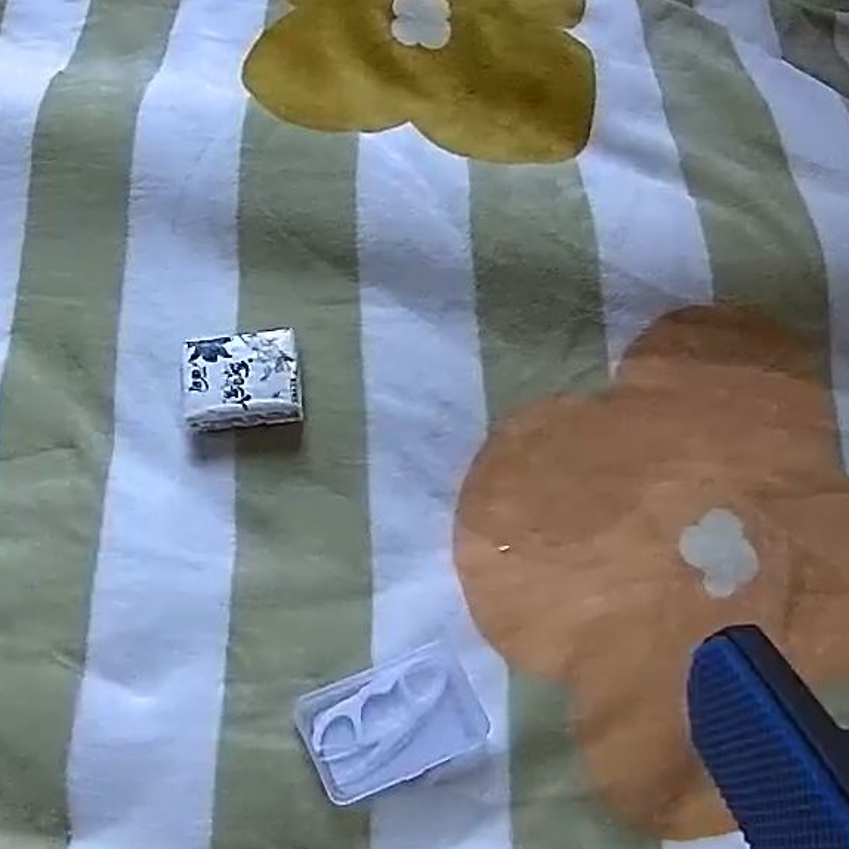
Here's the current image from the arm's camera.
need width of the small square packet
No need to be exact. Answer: 63mm
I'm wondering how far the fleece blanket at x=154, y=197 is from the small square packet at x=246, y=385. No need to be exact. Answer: 143mm
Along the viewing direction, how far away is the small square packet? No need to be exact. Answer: Its depth is about 472mm.
